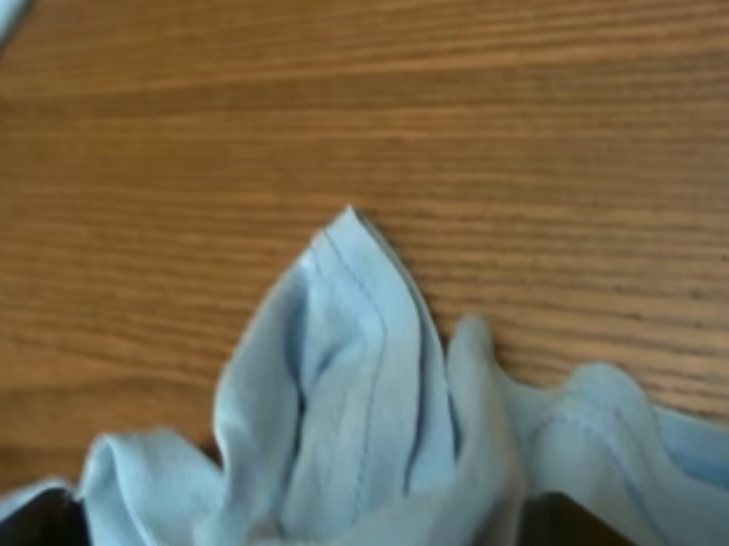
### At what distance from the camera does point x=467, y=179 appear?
193 mm, roughly.

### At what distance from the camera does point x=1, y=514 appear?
211 mm, roughly.

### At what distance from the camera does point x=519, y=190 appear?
187 mm, roughly.

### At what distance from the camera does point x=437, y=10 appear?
214 mm, roughly.

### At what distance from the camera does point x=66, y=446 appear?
212 mm, roughly.

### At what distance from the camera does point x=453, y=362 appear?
173 mm, roughly.

